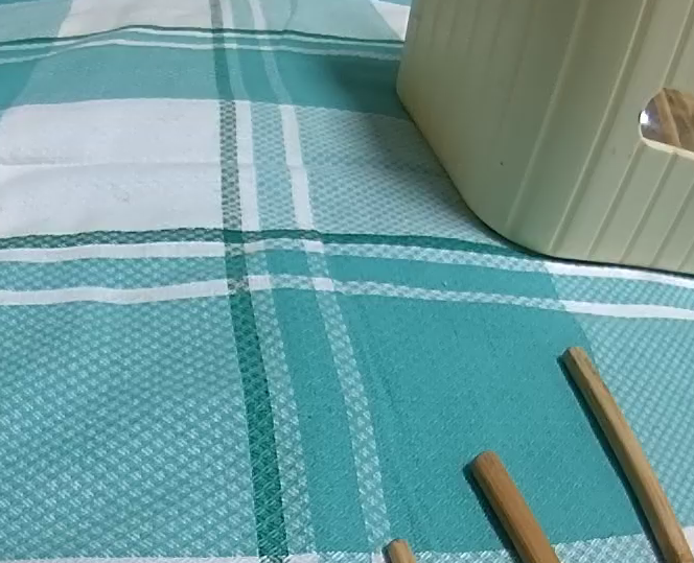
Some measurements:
Query: Depth-wise, which is further back, the surface at (547,545) or the surface at (641,102)? Answer in JSON.
Result: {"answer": "surface at (641,102)"}
Query: Depth-wise, which is further back, the surface at (439,289) or the surface at (325,135)? Answer in JSON.
Result: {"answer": "surface at (325,135)"}
Query: Can you tell how far the surface at (186,231) is from the camera (cm)? Answer in JSON.
Result: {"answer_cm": 17.5}
Query: In this picture, how far from the camera is the surface at (540,346) (cm)? Answer in JSON.
Result: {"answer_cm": 16.9}
Query: depth of the surface at (192,303)
[cm] Answer in JSON.
Result: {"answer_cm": 15.4}
Query: Tell me how far it is between the surface at (641,102) and the surface at (186,231). [cm] Answer in JSON.
Result: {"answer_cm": 13.5}
Query: distance from the surface at (439,289) to the surface at (192,303) (cm)? Answer in JSON.
Result: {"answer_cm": 6.7}
